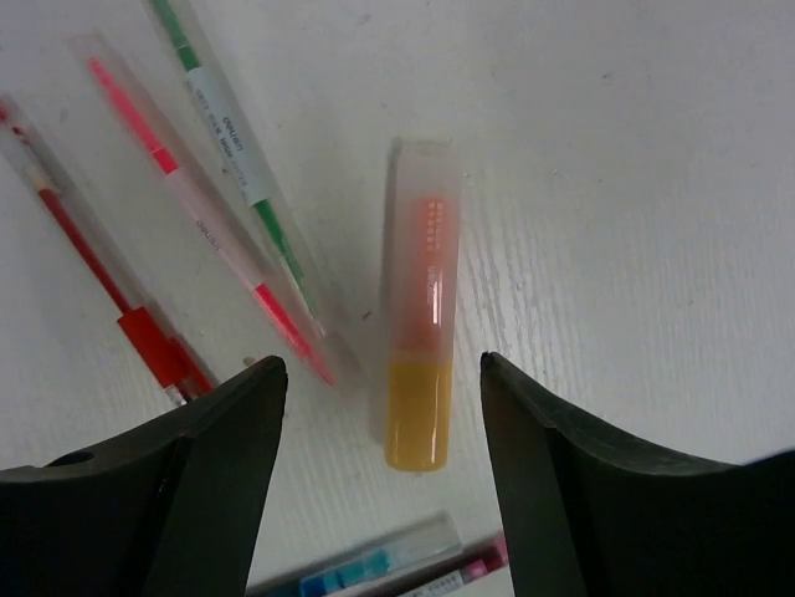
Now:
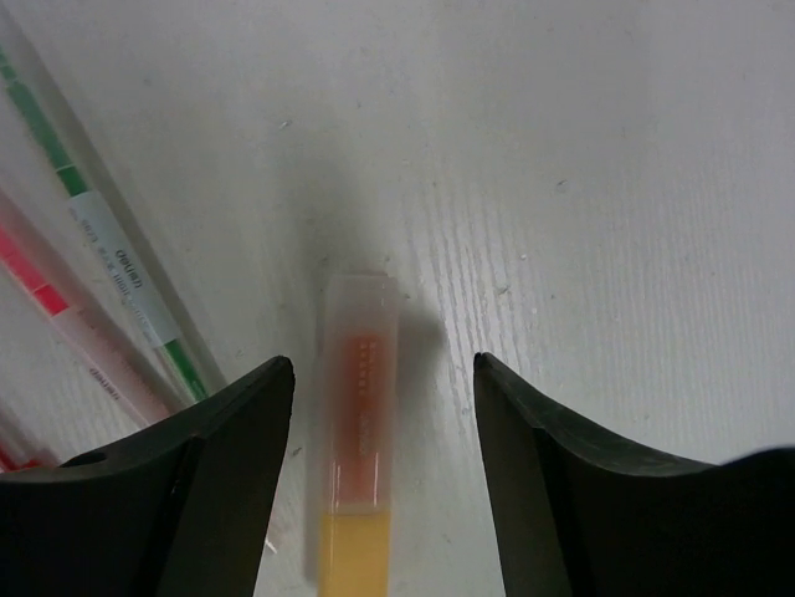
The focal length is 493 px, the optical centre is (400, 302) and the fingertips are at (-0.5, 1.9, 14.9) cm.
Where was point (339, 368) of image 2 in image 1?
[409, 228]
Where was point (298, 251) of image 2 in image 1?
[372, 129]
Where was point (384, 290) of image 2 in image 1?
[450, 159]
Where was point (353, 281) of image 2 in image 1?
[422, 151]
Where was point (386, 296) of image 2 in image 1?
[452, 165]
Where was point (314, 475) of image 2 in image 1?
[384, 335]
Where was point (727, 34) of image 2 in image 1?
out of view
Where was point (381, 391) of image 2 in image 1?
[448, 248]
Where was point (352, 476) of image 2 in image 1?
[419, 329]
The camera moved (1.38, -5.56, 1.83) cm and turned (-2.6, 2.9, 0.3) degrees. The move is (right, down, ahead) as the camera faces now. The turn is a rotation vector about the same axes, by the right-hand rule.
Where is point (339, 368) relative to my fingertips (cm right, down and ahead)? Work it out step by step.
Same point in image 1: (409, 228)
Lens distortion: small
Without the rotation = (409, 228) rotated by (2.6, -2.9, -0.3) degrees = (384, 205)
Shift in y = 205 - 368 = -163 px
Pixels from centre = 205 - 302 = -97 px
Depth = (focal length * move down - pixels from centre * move ahead) / shift = (493 * (-5.56) - (-97) * 1.83) / (-163) = (-2741.08 - (-177.51)) / (-163) = -2563.57 / (-163) = 15.7 cm
Right of the camera = (x - centre x) * depth / focal length = (339 - 400) * 15.7 / 493 = -1.9 cm
Down from the camera = (y - centre y) * depth / focal length = (368 - 302) * 15.7 / 493 = 2.1 cm
From the fingertips = (right, down, depth) - fingertips = (-1.9, 2.1, 15.7) - (-0.5, 1.9, 14.9) = (-1.4, 0.2, 0.8) cm
Between the fingers? yes
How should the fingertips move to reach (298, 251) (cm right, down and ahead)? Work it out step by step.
Same point in image 1: (372, 129)
Lens distortion: small
Without the rotation = (372, 129) rotated by (2.6, -2.9, -0.3) degrees = (345, 103)
Shift in y = 103 - 251 = -148 px
Pixels from centre = 103 - 302 = -199 px
Depth = (focal length * move down - pixels from centre * move ahead) / shift = (493 * (-5.56) - (-199) * 1.83) / (-148) = (-2741.08 - (-364.17)) / (-148) = -2376.91 / (-148) = 16.1 cm
Right of the camera = (x - centre x) * depth / focal length = (298 - 400) * 16.1 / 493 = -3.3 cm
Down from the camera = (y - centre y) * depth / focal length = (251 - 302) * 16.1 / 493 = -1.7 cm
From the fingertips = (right, down, depth) - fingertips = (-3.3, -1.7, 16.1) - (-0.5, 1.9, 14.9) = (-2.8, -3.6, 1.2) cm
Between the fingers? no
